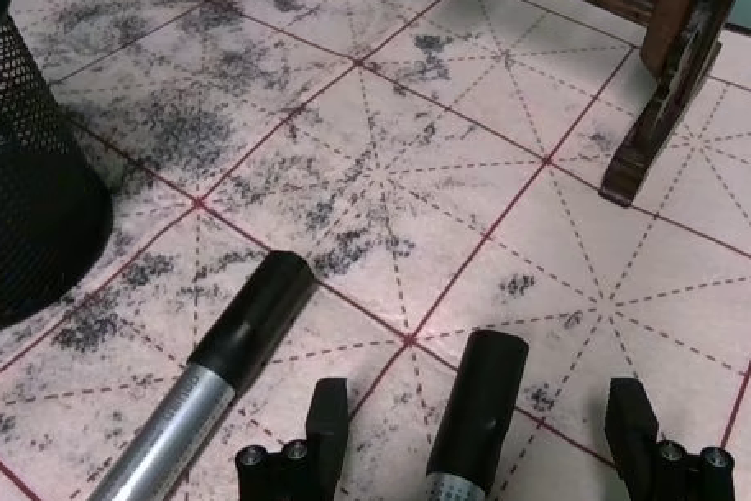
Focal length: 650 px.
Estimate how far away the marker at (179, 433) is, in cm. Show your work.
True span ≈ 1.6 cm
Edges: (152, 414), (198, 447)
Span in pixels = √((198 - 152)² + (447 - 414)²) = 57 px
Distance = focal length × true span / span in pixels = 650 × 1.6 / 57 = 18.2 cm
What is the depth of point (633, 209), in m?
0.257
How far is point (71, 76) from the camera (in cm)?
28.9
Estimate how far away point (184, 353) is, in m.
0.208
